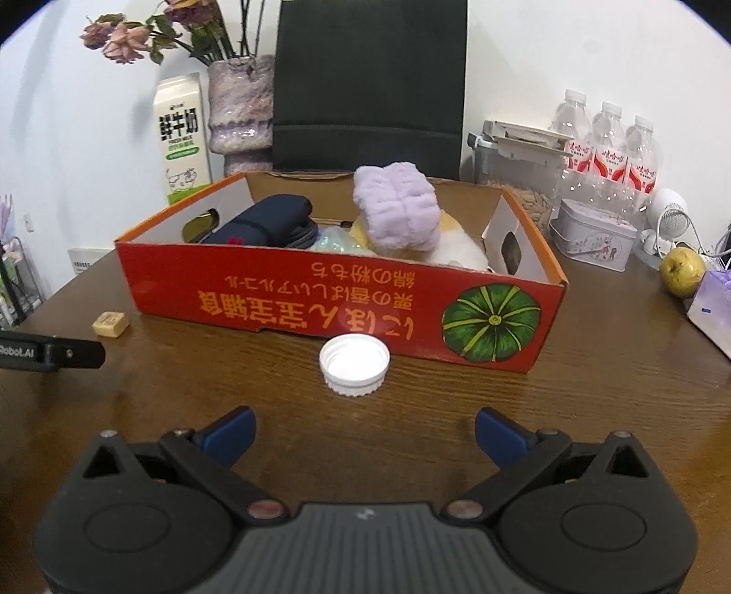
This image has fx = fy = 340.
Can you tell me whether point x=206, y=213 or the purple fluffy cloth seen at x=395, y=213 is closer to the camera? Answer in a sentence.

Comparing point x=206, y=213 with the purple fluffy cloth seen at x=395, y=213, the nearer to the camera is the purple fluffy cloth seen at x=395, y=213.

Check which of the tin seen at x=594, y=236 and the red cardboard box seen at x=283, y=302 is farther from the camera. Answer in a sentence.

Of the tin seen at x=594, y=236 and the red cardboard box seen at x=283, y=302, the more distant from the viewpoint is the tin.

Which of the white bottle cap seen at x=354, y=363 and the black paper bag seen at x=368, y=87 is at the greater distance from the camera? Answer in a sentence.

Depth comparison of the white bottle cap seen at x=354, y=363 and the black paper bag seen at x=368, y=87: the farther is the black paper bag.

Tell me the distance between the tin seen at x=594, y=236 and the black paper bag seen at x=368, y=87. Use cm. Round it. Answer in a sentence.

The distance from the tin seen at x=594, y=236 to the black paper bag seen at x=368, y=87 is 33 centimeters.

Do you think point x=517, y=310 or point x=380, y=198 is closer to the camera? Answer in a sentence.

Of point x=380, y=198 and point x=517, y=310, the one nearer the lens is point x=517, y=310.

